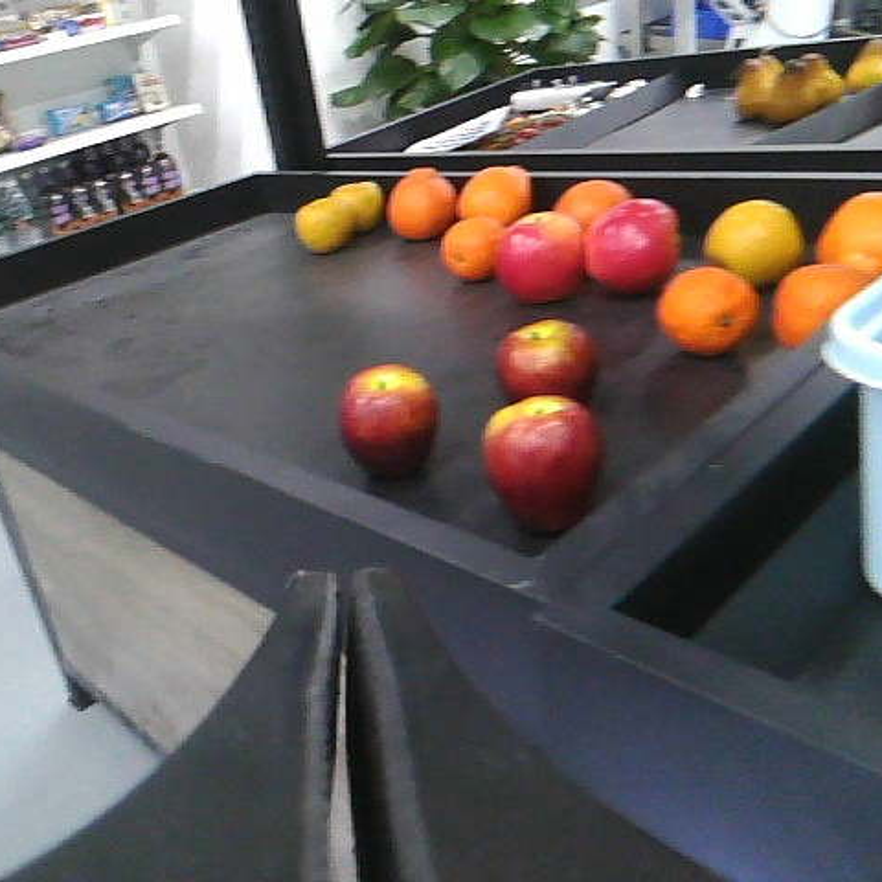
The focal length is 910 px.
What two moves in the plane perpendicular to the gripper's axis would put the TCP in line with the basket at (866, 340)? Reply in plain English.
The alignment correction needed for the basket at (866, 340) in gripper coordinates is 0.241 m right and 0.046 m down.
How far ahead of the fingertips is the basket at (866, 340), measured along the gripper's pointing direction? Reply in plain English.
To be level with the basket at (866, 340), the gripper must still advance 0.292 m.
